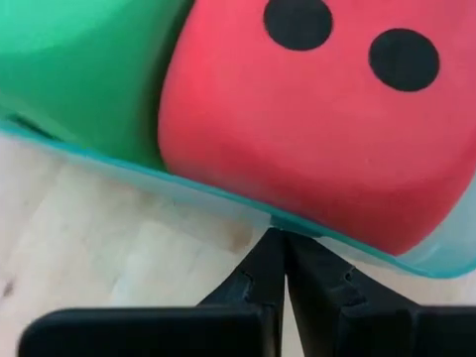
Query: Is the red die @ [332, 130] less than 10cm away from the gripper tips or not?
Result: yes
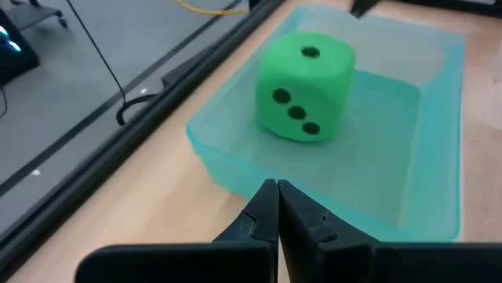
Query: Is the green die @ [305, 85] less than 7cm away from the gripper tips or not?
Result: no
